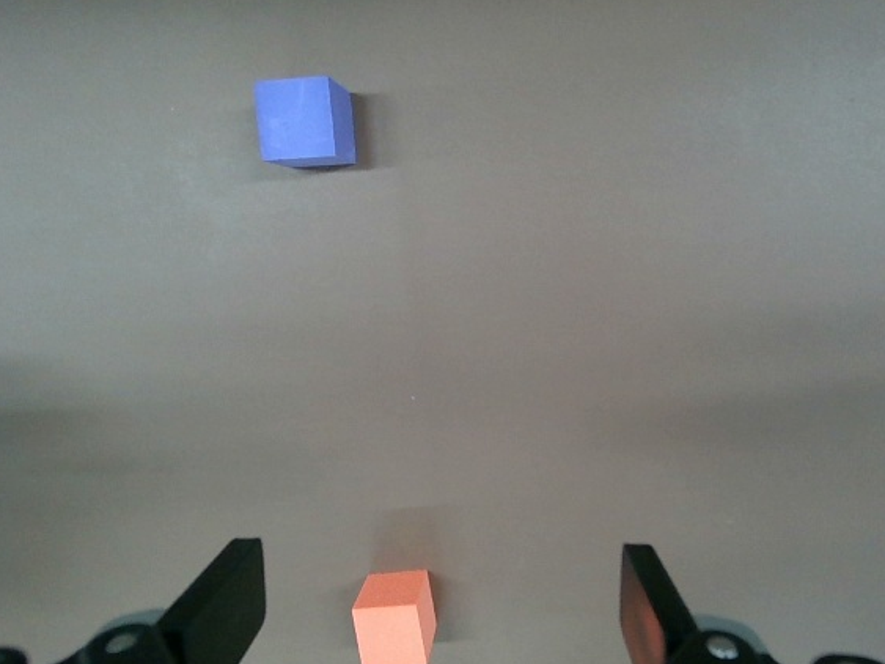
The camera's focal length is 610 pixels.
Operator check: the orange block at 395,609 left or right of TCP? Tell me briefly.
left
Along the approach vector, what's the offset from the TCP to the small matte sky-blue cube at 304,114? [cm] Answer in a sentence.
That'd be 33.1 cm.
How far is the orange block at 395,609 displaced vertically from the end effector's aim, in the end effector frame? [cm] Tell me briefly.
A correction of 23.1 cm down.
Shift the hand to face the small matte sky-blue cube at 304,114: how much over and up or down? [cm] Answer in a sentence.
It needs 12.9 cm left and 19.2 cm up.
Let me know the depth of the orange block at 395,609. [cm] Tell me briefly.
About 54.4 cm from the camera.
